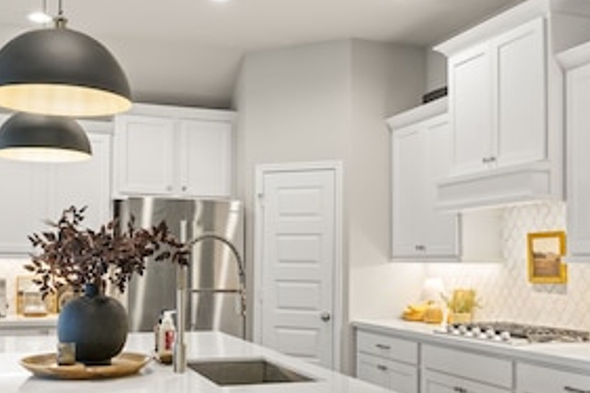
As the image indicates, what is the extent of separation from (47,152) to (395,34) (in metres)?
2.82

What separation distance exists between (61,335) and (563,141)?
8.68 ft

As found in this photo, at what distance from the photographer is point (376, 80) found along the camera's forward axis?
5.58 meters

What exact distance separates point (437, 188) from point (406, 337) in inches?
37.9

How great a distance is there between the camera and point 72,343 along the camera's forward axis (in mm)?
2514

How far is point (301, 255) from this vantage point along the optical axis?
5515mm

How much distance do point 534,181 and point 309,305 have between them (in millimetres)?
2130

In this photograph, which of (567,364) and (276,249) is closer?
(567,364)

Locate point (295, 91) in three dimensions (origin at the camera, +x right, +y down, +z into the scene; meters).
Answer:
(0.00, -0.78, 5.67)

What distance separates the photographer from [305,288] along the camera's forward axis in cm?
547

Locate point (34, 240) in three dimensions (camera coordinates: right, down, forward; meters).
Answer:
(-0.90, 0.15, 2.51)

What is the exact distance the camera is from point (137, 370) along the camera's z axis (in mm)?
2573

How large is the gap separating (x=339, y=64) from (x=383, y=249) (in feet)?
4.59

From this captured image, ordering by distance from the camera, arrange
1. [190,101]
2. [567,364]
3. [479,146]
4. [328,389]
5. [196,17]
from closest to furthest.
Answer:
[328,389] → [567,364] → [479,146] → [196,17] → [190,101]

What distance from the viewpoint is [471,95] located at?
14.5 ft

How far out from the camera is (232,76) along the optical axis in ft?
20.2

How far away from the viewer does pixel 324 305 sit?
536 centimetres

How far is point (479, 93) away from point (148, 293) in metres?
2.75

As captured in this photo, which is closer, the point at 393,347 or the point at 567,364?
the point at 567,364

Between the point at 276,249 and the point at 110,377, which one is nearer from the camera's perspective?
the point at 110,377

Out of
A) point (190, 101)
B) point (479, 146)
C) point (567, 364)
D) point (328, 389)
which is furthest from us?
point (190, 101)

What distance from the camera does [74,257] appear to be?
252cm

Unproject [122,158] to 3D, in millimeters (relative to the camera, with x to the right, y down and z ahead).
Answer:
(-1363, -290, 5844)
